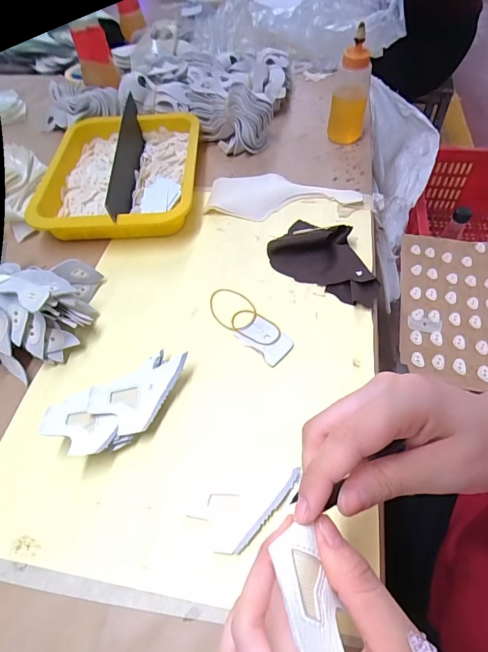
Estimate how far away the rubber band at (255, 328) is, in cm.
38.3
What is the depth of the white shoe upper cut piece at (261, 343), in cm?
37.4
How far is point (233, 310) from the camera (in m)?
0.395
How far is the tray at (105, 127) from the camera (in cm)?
52.6
